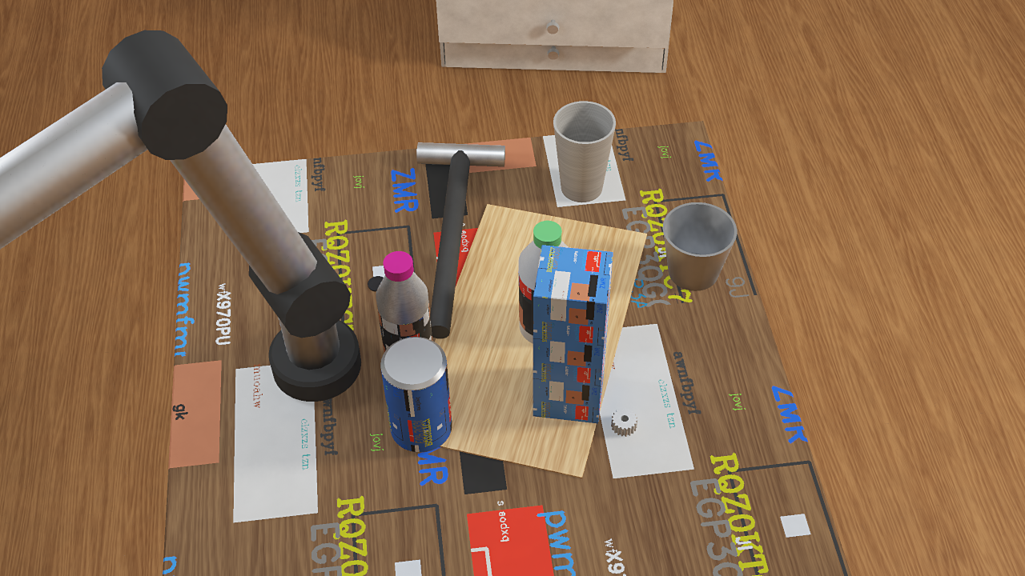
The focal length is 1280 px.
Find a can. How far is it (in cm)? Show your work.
Position in the image: (417, 394)
Opposite edges: (385, 398), (448, 391)
Apparent span = √((448 - 385)² + (398 - 391)²) = 63 px
True span ≈ 6.4 cm
Depth = focal length · true span / apparent span = 1280 · 6.4 / 63 = 130.0 cm
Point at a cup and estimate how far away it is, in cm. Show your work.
Position in the image: (580, 157)
Opposite edges: (584, 101), (584, 202)
Apparent span = 202 - 101 = 101 px
True span ≈ 12.3 cm
Depth = focal length · true span / apparent span = 1280 · 12.3 / 101 = 155.9 cm
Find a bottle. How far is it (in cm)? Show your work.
Position in the image: (402, 302)
Opposite edges: (377, 303), (427, 296)
Apparent span = √((427 - 377)² + (303 - 296)²) = 50 px
True span ≈ 5.2 cm
Depth = focal length · true span / apparent span = 1280 · 5.2 / 50 = 133.1 cm
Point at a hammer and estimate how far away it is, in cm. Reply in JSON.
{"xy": [453, 218], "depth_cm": 152.7}
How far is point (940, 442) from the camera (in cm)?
231.8
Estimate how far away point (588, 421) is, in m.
1.366
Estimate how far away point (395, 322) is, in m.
1.328
